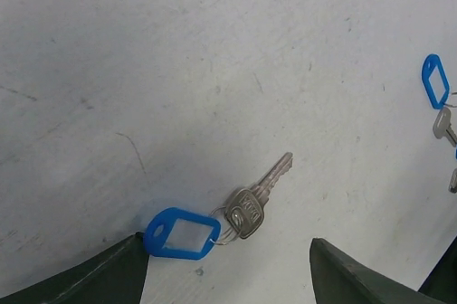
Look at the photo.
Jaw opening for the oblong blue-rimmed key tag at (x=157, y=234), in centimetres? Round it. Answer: 2 centimetres
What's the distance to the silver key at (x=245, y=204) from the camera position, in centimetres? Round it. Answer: 18 centimetres
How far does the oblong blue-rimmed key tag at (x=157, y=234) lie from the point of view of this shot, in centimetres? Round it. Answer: 16 centimetres
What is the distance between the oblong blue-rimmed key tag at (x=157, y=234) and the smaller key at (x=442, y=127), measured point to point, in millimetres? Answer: 258 millimetres
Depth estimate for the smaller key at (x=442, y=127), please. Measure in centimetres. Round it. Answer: 29 centimetres
